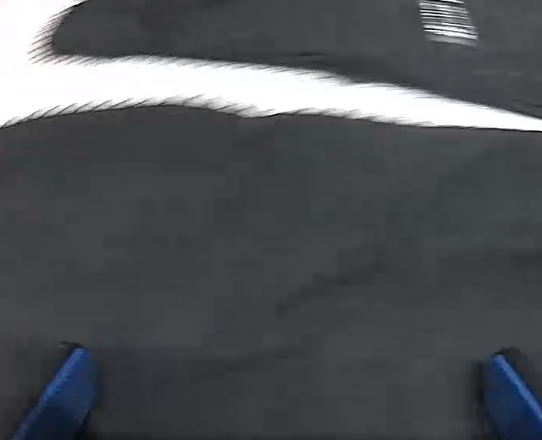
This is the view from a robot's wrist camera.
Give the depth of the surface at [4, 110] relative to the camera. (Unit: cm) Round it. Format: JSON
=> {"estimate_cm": 26}
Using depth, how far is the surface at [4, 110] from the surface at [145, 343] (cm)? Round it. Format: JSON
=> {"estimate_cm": 21}
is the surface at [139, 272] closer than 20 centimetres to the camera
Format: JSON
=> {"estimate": true}
